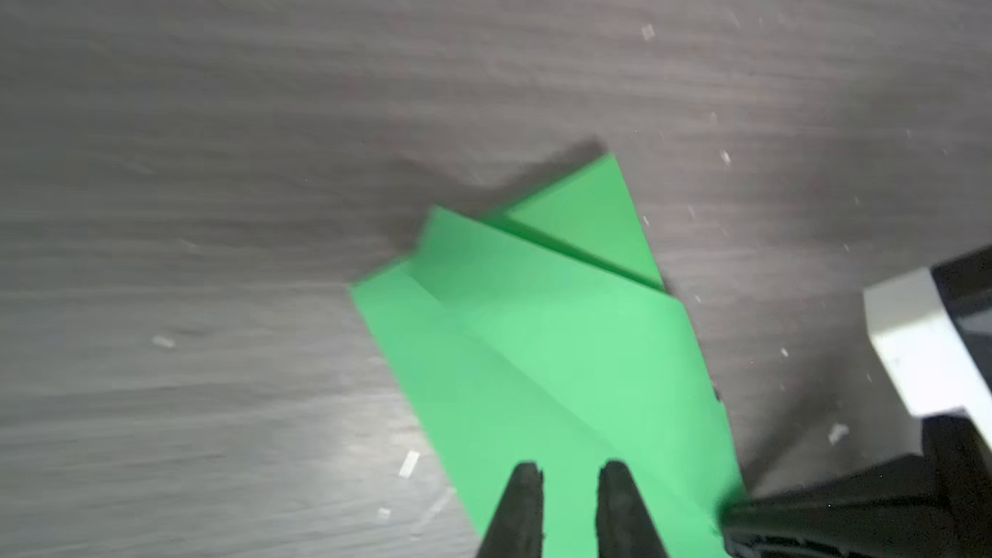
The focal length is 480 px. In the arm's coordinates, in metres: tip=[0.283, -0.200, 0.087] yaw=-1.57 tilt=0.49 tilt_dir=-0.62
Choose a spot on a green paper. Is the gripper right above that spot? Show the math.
Green paper: pixel (528, 324)
Going straight down, the gripper lands at: (494, 359)
Error right in the image ≈ 0.012 m
Error up in the image ≈ 0.010 m
Image right, in the arm's axes = (cos(yaw), sin(yaw)) = (cos(-1.57), sin(-1.57)) = (0.001, -1.000)
Image up, in the arm's axes = (-sin(yaw), cos(yaw)) = (1.000, 0.001)
Move = error right × image right + error up × image up = 0.012 × (0.001, -1.000) + 0.010 × (1.000, 0.001) = (0.010, -0.012) m
Target = tip + move = (0.283, -0.200) + (0.010, -0.012) = (0.293, -0.212) m
Distance to move = √(0.010² + (-0.012)²) = 0.016 m
Lined up (within 0.02 m)? 0.016 < 0.02, so yes
